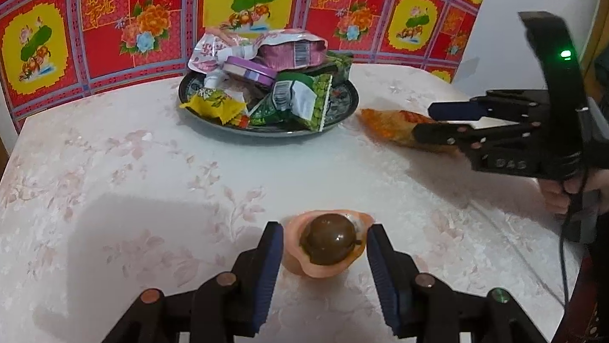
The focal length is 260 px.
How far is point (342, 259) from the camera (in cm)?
12.2
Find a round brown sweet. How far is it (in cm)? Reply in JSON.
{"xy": [329, 237], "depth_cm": 11.8}
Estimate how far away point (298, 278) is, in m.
0.126
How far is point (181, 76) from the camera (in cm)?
26.6
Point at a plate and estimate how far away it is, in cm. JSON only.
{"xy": [344, 99], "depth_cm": 24.7}
